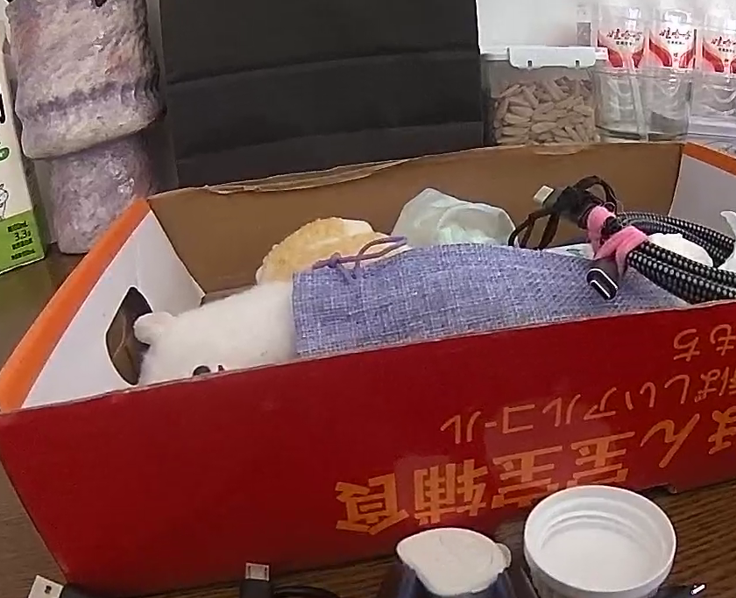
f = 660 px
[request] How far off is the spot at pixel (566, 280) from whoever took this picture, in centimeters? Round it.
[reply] 23
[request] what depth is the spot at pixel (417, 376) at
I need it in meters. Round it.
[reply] 0.15
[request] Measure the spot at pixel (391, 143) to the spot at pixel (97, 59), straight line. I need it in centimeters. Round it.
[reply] 26
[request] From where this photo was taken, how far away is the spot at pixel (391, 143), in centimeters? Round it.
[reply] 54
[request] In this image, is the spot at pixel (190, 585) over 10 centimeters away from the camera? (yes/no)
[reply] yes
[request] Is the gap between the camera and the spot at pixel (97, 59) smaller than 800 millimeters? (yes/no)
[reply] yes
